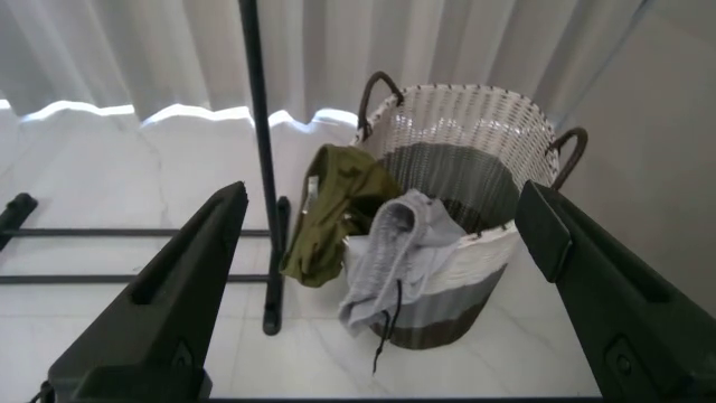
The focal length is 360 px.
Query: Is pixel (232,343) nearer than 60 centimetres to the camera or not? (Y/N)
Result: N
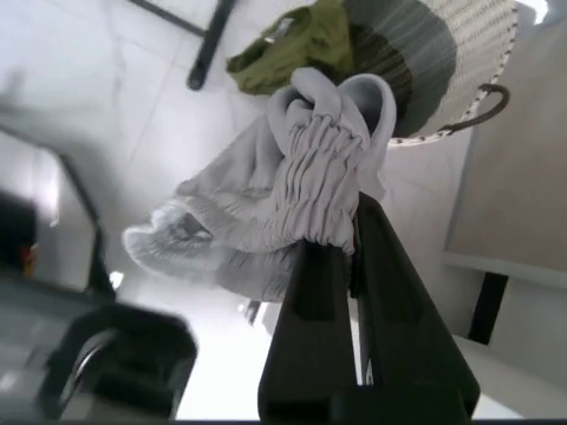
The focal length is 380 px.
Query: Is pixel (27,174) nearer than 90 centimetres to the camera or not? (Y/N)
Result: Y
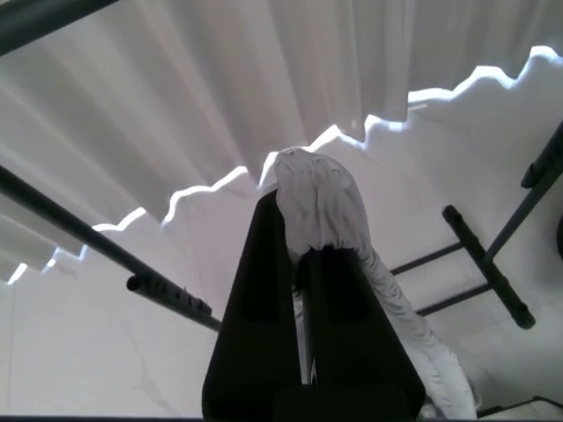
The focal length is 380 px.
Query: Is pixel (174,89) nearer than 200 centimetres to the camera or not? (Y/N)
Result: Y
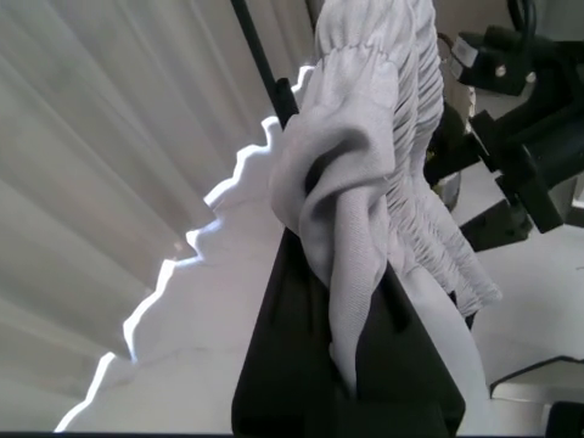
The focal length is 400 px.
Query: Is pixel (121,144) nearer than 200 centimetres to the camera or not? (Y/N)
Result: Y
